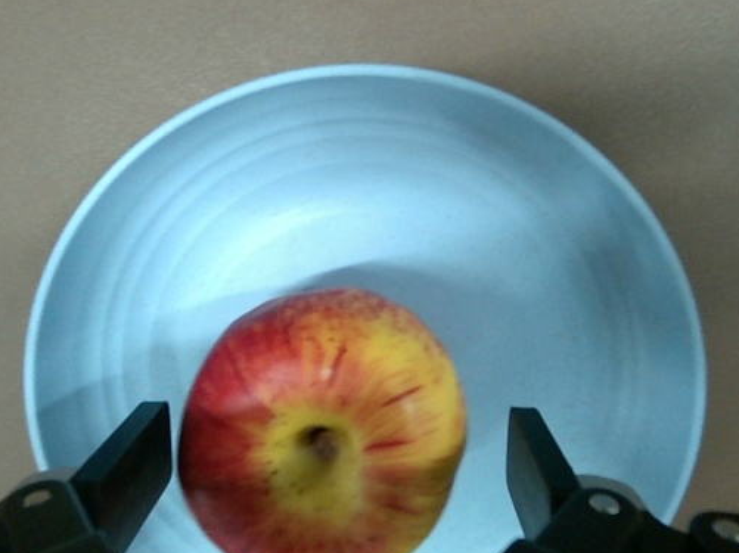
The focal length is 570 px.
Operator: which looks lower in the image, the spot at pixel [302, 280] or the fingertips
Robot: the fingertips
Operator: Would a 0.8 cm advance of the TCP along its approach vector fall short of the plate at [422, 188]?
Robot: yep
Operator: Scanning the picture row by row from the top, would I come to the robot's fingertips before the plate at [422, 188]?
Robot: nope
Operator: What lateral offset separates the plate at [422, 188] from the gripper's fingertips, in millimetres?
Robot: right: 25 mm
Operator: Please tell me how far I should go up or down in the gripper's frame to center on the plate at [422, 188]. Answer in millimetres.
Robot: up: 72 mm
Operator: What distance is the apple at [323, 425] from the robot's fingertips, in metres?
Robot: 0.035 m
